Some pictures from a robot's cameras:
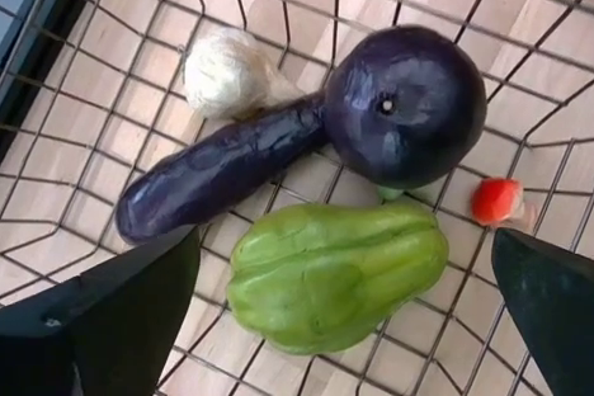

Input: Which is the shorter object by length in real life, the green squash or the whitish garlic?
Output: the whitish garlic
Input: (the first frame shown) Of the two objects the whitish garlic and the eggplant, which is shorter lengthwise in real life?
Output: the whitish garlic
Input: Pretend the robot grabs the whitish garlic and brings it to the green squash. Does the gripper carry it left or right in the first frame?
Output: right
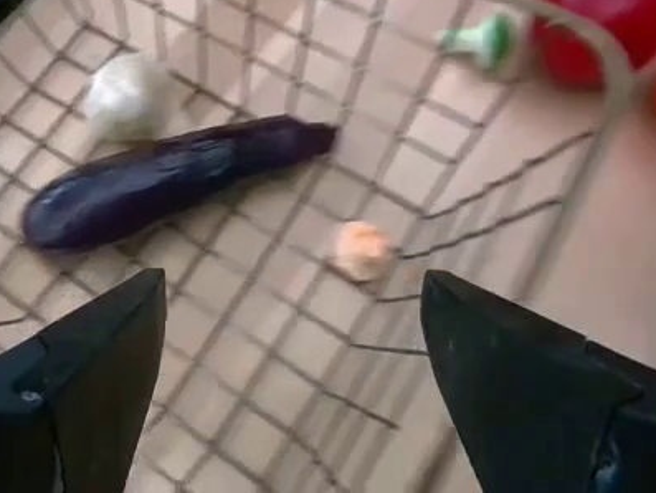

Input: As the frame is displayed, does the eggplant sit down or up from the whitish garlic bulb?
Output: down
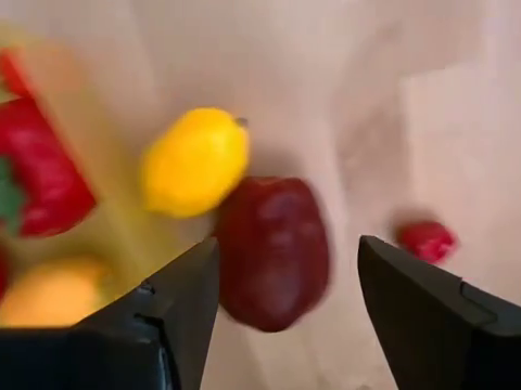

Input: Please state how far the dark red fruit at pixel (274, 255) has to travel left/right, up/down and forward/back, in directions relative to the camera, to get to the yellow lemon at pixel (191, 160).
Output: 4.3 cm left, 4.9 cm up and 0.2 cm back
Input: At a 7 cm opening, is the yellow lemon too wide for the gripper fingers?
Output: nope
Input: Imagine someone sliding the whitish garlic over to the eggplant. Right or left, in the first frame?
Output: right
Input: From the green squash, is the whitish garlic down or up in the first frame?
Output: up
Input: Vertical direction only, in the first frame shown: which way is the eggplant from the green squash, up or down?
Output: up
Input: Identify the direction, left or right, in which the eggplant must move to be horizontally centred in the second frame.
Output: right
